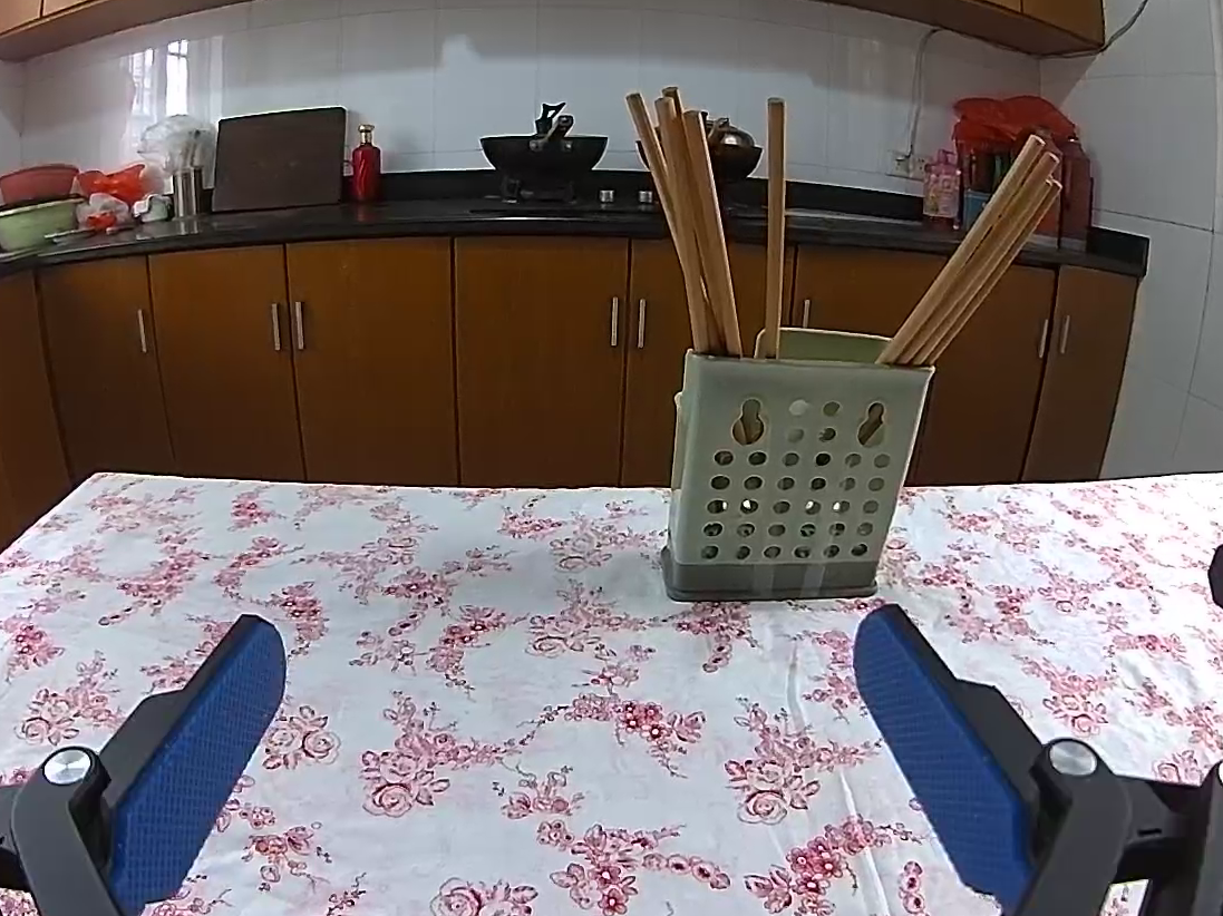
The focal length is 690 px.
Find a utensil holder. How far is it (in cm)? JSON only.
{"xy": [793, 452], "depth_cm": 33.8}
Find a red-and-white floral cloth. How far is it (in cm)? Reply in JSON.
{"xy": [563, 845], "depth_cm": 21.7}
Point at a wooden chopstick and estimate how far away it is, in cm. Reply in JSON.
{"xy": [662, 191], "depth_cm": 27.3}
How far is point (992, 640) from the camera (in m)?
0.32
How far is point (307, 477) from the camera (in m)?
1.56
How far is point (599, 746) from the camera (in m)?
0.27
